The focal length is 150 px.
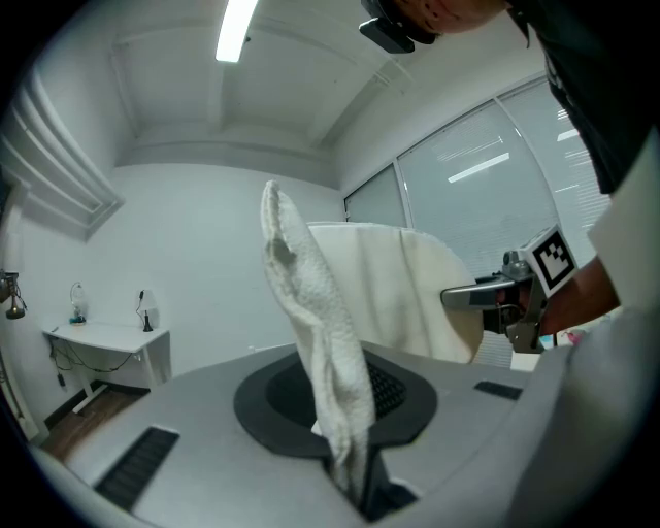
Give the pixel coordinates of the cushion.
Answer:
(319,352)

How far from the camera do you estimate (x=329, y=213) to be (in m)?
2.143

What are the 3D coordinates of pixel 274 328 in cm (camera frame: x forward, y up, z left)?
(157.3, -71.1, 60.2)

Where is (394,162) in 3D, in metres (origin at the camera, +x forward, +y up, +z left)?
(1.464, 1.112, -0.707)

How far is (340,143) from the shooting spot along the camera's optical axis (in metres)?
2.323

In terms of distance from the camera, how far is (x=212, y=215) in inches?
55.56

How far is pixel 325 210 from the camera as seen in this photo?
211.4 cm

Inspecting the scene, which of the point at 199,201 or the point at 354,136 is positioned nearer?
the point at 199,201

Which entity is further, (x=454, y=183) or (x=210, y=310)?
(x=210, y=310)

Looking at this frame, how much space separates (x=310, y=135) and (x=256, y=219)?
1854mm

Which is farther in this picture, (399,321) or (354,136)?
(354,136)

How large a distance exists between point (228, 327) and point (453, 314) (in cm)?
177.1

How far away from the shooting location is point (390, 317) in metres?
0.155

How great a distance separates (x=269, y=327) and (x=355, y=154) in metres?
2.582

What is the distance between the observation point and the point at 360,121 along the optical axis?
1.892 metres

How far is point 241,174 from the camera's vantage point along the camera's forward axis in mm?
1611

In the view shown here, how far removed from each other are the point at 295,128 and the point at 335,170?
40.24 inches

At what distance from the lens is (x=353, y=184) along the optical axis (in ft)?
6.781
